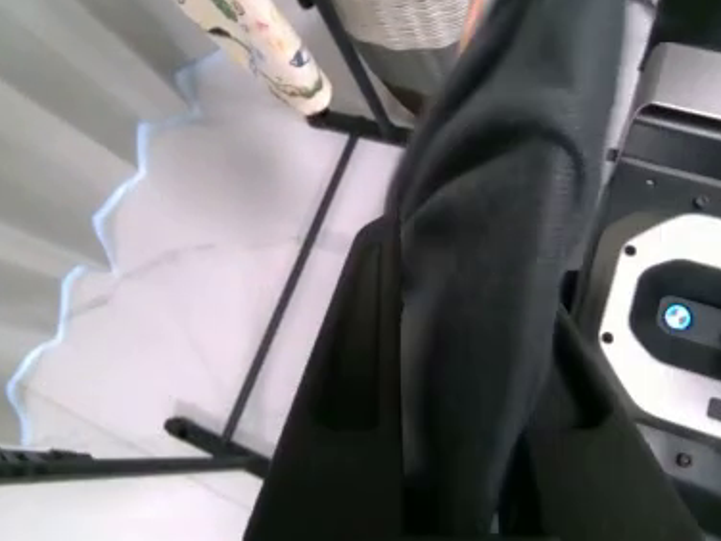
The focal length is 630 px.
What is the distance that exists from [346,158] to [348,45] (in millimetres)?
363

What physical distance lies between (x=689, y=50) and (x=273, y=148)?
43.83 inches

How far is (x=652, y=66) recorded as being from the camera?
428mm

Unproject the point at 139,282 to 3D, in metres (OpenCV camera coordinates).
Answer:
(-0.506, 0.029, 1.435)

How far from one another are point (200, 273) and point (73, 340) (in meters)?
0.34

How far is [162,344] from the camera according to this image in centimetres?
137.5

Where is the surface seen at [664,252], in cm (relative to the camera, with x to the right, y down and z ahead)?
(20.0, -1.2, 40.2)

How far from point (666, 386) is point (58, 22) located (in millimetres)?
1247

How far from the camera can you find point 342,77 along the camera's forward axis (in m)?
1.42

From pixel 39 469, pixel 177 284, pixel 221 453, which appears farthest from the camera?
pixel 177 284

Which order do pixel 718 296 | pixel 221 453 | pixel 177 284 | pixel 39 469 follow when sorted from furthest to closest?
pixel 177 284 → pixel 221 453 → pixel 39 469 → pixel 718 296

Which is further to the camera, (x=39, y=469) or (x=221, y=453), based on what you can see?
(x=221, y=453)

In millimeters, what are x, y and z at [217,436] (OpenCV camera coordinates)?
(-286, 333, 1264)

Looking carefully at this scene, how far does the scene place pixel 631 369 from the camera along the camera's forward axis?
0.39 metres

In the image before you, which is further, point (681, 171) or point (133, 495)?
point (133, 495)

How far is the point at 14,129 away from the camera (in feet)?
3.96

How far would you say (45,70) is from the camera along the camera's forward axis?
121.5 centimetres

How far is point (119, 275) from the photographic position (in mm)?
1456

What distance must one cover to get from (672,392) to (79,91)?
1.30 meters

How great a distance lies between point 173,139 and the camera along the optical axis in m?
1.52

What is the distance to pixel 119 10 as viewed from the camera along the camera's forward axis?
128.3 centimetres

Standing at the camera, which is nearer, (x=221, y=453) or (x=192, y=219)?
(x=221, y=453)

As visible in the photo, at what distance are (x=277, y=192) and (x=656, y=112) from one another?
1.06 m
